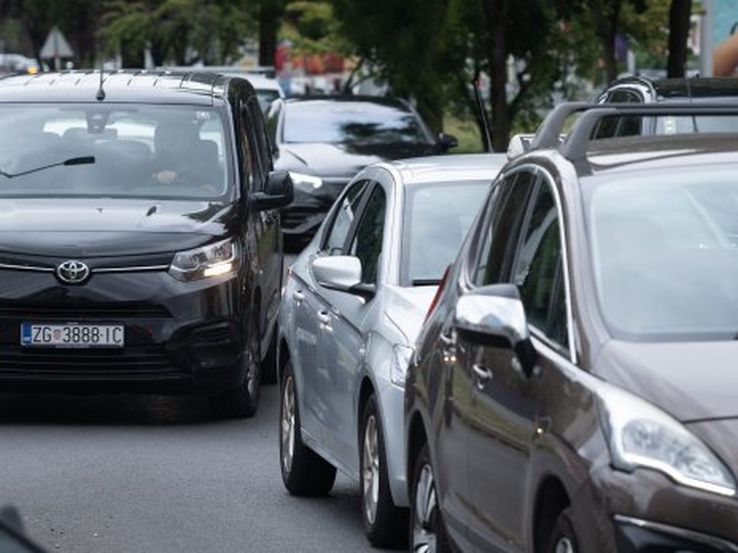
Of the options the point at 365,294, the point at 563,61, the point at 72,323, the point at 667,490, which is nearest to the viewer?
the point at 667,490

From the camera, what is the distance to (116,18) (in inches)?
2903

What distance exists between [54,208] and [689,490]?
8.85m

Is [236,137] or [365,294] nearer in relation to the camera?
[365,294]

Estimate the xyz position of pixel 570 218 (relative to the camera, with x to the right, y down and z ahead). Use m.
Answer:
(0.56, -0.16, 7.43)

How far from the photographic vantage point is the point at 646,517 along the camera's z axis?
6192 millimetres

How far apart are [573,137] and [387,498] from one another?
269 centimetres

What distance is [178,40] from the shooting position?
70.0m

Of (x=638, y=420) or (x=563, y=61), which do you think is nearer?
(x=638, y=420)

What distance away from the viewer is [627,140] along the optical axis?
8.22 m

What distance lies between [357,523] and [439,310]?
274 cm

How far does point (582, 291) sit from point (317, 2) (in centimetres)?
4859

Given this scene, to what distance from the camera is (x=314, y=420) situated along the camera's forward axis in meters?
11.6

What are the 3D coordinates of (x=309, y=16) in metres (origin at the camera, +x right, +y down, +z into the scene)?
(-1.23, -5.38, 55.01)

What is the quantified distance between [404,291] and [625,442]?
170 inches

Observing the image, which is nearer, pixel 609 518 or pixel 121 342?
pixel 609 518

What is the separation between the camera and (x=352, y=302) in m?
11.1

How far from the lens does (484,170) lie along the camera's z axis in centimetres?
1172

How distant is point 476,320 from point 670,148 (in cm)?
113

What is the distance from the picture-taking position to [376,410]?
10269 millimetres

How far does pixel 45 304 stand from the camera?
14.1 meters

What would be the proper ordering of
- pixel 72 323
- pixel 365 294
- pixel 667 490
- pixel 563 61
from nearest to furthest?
pixel 667 490
pixel 365 294
pixel 72 323
pixel 563 61

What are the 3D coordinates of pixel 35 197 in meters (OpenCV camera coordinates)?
(-1.87, -0.44, 14.93)
